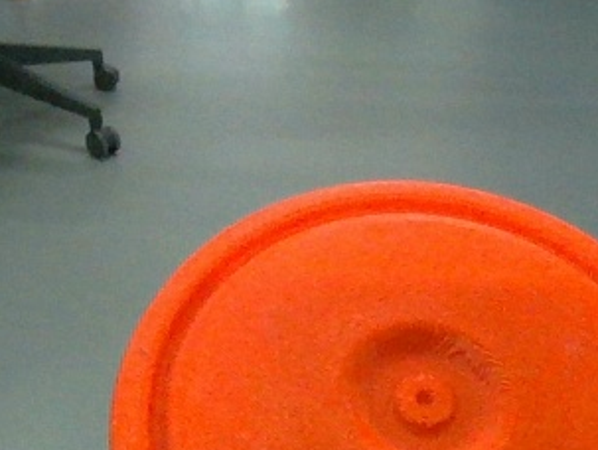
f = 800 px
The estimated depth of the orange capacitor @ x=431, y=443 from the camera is 63 millimeters.
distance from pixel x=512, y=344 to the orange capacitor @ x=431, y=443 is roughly 10 millimeters
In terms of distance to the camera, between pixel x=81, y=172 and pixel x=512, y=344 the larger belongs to pixel x=81, y=172.
